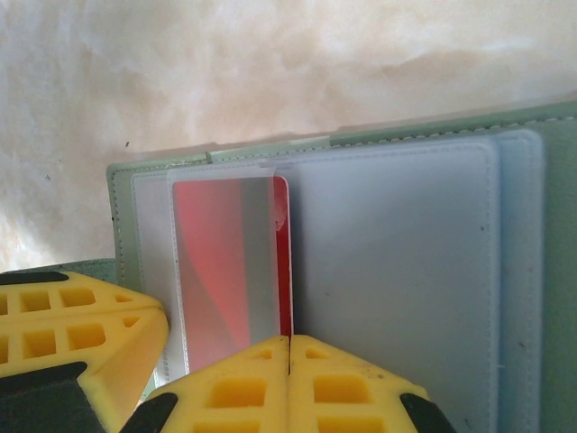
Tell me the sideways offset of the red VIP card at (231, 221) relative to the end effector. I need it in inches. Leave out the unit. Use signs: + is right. -0.7
